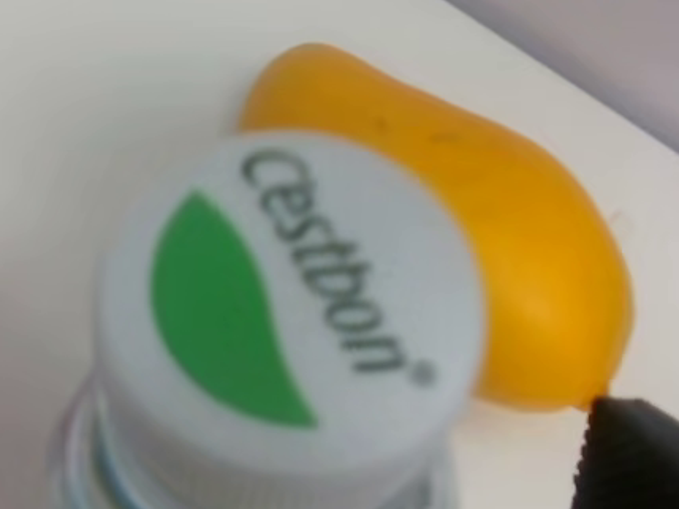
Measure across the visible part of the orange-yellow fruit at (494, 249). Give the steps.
True size ≈ 13.0 cm
Edge pixels: (311, 44), (610, 379)
Size in the image = √((610 - 311)² + (379 - 44)²) = 449 px
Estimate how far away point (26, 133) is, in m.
0.308
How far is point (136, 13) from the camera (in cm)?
33.7
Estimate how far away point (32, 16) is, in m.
0.333
